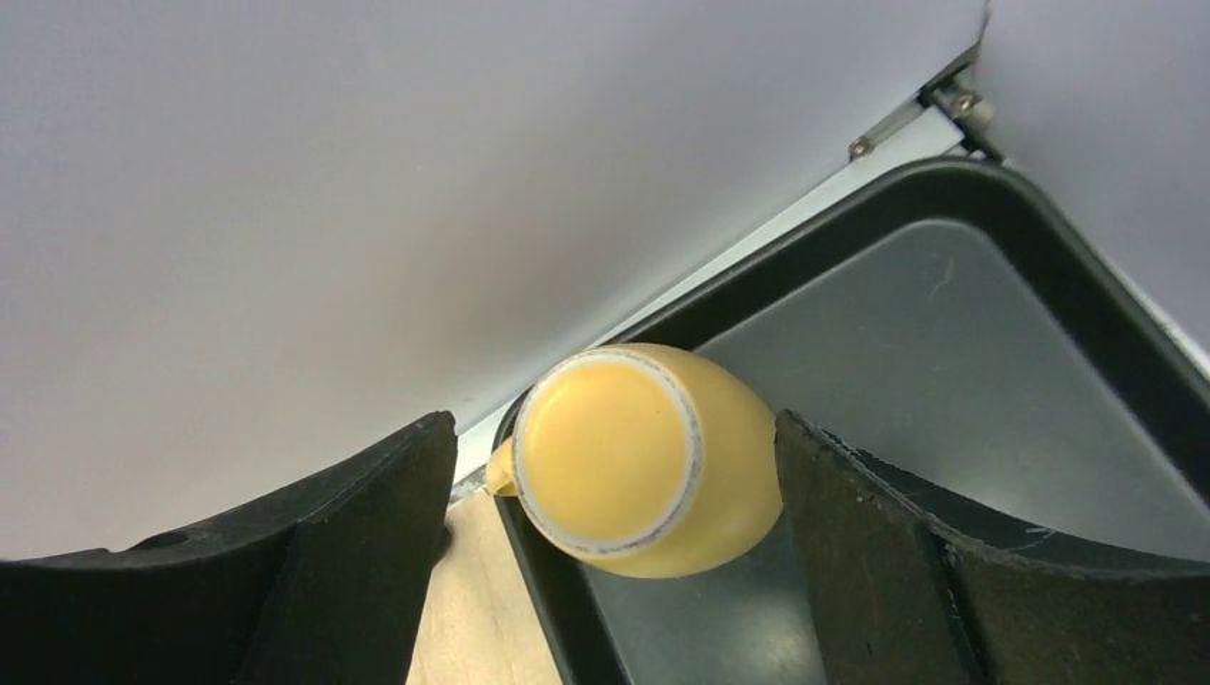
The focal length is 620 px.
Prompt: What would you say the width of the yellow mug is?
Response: approximately 84 millimeters

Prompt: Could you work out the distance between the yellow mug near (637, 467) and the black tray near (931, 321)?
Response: approximately 148 millimeters

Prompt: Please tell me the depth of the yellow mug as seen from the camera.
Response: approximately 166 millimeters

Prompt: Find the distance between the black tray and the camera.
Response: approximately 243 millimeters

